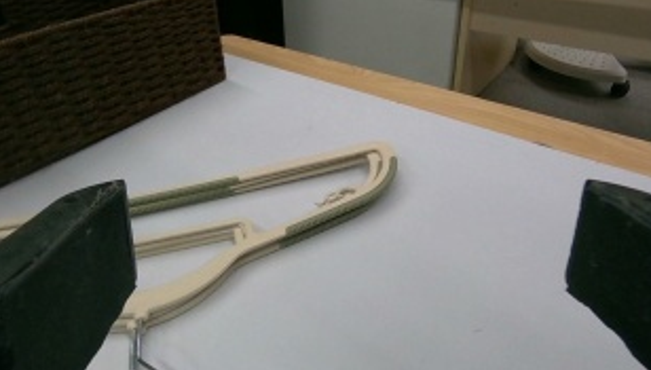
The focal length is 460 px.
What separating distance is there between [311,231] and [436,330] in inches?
4.50

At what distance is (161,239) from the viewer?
34.5 cm

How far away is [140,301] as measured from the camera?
0.989ft

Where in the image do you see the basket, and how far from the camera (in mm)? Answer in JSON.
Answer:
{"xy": [20, 72], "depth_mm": 387}

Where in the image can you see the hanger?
[210, 220]

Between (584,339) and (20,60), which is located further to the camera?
(20,60)

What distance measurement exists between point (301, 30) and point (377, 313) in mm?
1585

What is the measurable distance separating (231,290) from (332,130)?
0.703ft

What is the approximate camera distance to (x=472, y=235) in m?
0.340

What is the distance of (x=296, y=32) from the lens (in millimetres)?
1732

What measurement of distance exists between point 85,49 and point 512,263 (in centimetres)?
41.4

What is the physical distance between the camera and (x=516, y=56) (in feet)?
6.541

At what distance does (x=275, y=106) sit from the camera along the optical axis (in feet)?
1.687

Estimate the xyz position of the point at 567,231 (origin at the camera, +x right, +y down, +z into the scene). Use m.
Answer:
(0.175, 0.033, 0.340)

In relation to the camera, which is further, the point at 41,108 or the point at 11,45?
the point at 41,108

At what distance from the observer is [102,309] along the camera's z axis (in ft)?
0.254

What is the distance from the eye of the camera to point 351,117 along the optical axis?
1.592 feet

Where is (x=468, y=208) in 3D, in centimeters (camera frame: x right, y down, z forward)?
(11.1, 1.8, 36.5)

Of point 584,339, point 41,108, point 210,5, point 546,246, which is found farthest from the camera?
point 210,5
